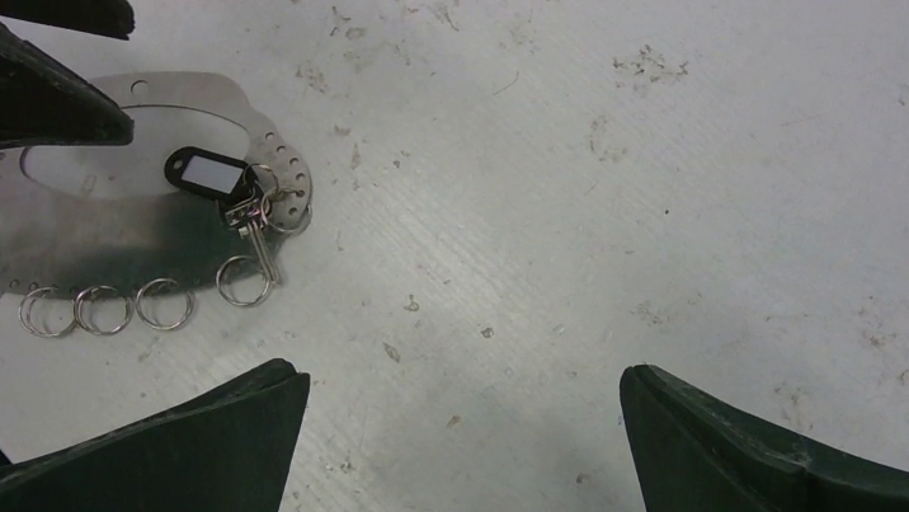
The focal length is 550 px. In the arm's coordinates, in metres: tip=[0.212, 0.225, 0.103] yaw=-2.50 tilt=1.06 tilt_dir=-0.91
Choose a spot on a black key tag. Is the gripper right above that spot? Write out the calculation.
Black key tag: pixel (208, 174)
Where the gripper would land: (470, 385)
Error right in the image ≈ -0.129 m
Error up in the image ≈ 0.101 m
Image right, in the arm's axes = (cos(yaw), sin(yaw)) = (cos(-2.50), sin(-2.50)) = (-0.801, -0.598)
Image up, in the arm's axes = (-sin(yaw), cos(yaw)) = (0.598, -0.801)
Move = error right × image right + error up × image up = -0.129 × (-0.801, -0.598) + 0.101 × (0.598, -0.801) = (0.164, -0.004) m
Goal = tip + move = (0.212, 0.225) + (0.164, -0.004) = (0.376, 0.221) m
Length of the move = √(0.164² + (-0.004)²) = 0.164 m
Lined up (within 0.02 m)? 0.164 ≥ 0.02, so no
